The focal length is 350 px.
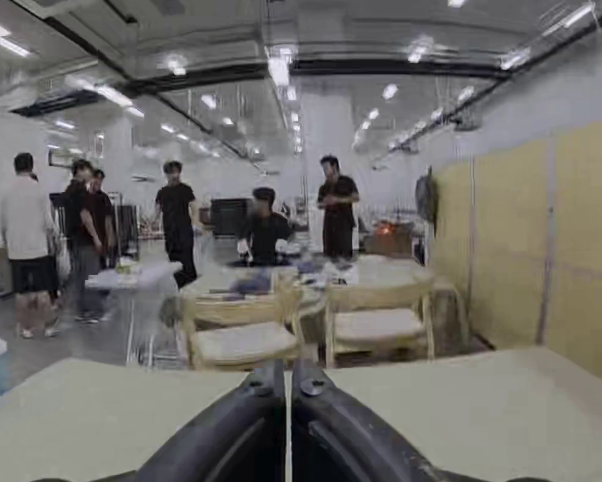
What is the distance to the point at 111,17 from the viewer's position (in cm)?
547.0

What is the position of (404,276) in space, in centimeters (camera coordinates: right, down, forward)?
(80.2, 28.0, 261.8)

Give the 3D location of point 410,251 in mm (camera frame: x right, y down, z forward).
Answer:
(2177, 219, 6655)

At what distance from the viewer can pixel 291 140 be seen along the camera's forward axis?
24.707ft

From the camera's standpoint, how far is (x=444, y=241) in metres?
3.036

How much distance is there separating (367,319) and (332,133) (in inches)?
221.12

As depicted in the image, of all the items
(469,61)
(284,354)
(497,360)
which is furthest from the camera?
(469,61)

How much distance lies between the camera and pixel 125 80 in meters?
5.867

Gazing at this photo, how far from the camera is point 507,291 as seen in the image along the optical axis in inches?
76.35

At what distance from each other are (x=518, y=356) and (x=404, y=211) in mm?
6694

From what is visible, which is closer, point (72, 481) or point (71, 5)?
point (72, 481)

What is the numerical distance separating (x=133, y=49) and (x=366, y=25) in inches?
214.65

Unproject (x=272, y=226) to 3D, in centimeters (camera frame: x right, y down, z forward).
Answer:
(-28.6, -14.5, 352.2)

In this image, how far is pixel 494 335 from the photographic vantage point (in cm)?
206.8

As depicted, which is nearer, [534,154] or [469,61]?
[534,154]

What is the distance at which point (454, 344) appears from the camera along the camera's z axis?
2.142m

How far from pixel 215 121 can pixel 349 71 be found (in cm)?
359.8

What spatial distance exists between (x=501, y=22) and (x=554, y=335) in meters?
8.125

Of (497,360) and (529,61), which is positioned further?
(529,61)

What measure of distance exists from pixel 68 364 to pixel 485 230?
8.466 ft

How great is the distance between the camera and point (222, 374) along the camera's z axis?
1.190 metres

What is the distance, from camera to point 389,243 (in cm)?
665.6

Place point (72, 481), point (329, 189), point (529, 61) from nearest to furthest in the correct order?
point (72, 481) → point (329, 189) → point (529, 61)
